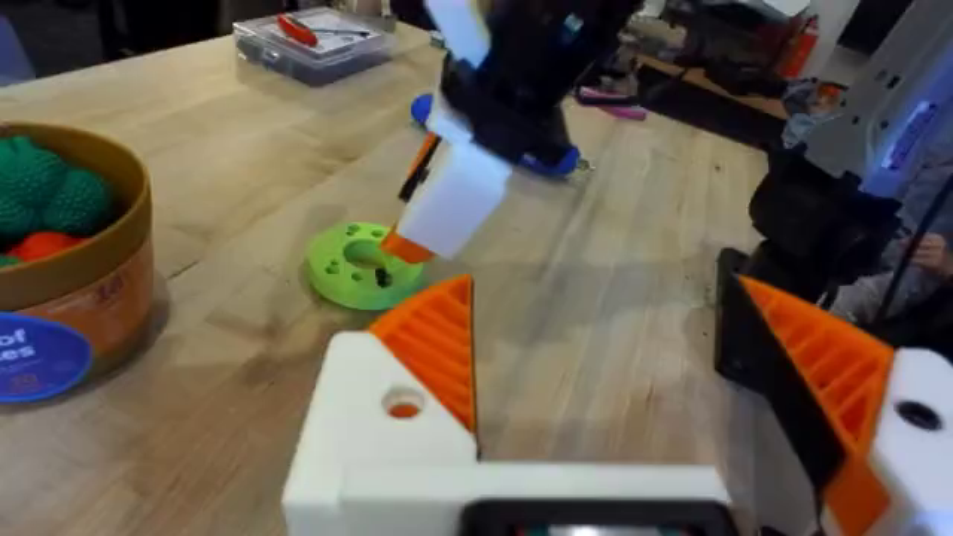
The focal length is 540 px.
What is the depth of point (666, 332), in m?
0.46
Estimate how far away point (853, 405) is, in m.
0.12
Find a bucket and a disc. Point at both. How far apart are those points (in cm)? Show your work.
Bucket: at (75, 283), depth ~ 25.2 cm
Disc: at (364, 265), depth ~ 42.9 cm
Difference in the image plane ~ 10.0 cm
Depth difference = 42.9 - 25.2 = 17.7 cm
Straight-line distance = sqrt(difference in the image plane**2 + depth difference**2) = sqrt(10.0**2 + 17.7**2) = 20.3 cm
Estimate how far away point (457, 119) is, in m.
0.26
